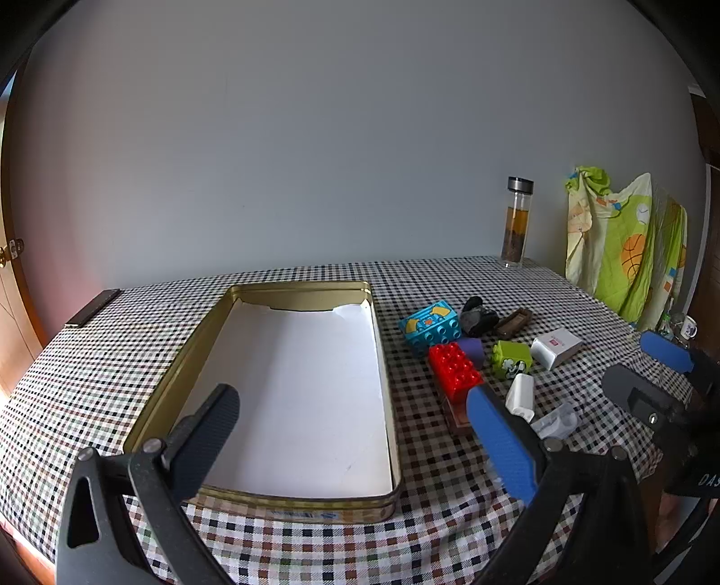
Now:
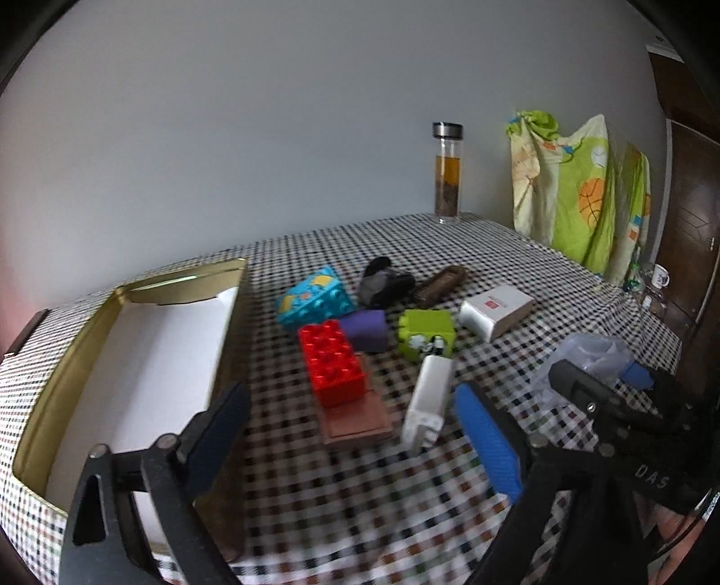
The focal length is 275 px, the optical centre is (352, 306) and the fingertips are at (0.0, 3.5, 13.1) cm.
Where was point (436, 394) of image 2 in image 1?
[528, 398]
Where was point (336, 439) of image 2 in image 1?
[462, 426]
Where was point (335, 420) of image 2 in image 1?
[460, 413]
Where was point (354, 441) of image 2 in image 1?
[469, 429]
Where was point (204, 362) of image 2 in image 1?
[344, 364]
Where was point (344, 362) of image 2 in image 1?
[469, 373]
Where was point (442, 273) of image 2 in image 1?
[515, 314]
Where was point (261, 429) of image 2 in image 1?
[400, 420]
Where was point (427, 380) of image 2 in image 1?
[521, 389]
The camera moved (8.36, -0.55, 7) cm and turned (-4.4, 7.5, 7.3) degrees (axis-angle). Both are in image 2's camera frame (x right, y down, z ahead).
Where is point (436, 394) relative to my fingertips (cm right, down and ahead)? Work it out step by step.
Same point in image 1: (528, 398)
Lens distortion: too large to triangulate
Depth by eye ≈ 14.5 cm
Right of the camera ≈ 4.8 cm
Down from the camera ≈ 5.0 cm
From the fingertips = (right, down, depth) − fingertips = (4.8, 5.0, 14.5) − (0.0, 3.5, 13.1) = (4.8, 1.5, 1.4) cm
Between the fingers? maybe
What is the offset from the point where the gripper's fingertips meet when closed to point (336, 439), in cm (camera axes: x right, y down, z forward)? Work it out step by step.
Same point in image 1: (462, 426)
Lens distortion: too large to triangulate
Depth by eye ≈ 14.4 cm
Right of the camera ≈ -0.9 cm
Down from the camera ≈ 7.6 cm
From the fingertips = (right, down, depth) − fingertips = (-0.9, 7.6, 14.4) − (0.0, 3.5, 13.1) = (-0.9, 4.1, 1.3) cm
Between the fingers? no
